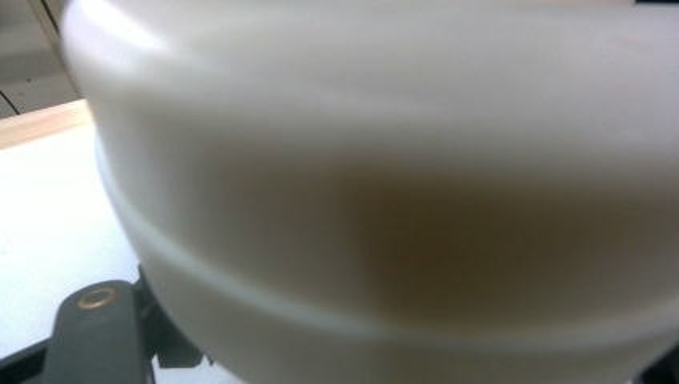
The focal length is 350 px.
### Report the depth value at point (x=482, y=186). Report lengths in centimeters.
7.2 cm.

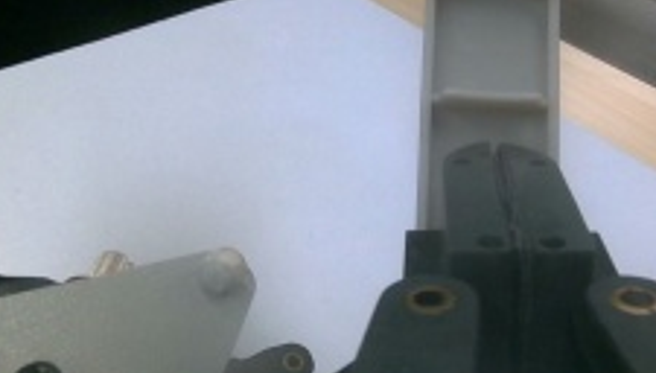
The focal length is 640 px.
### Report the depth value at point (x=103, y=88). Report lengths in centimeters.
38.0 cm.

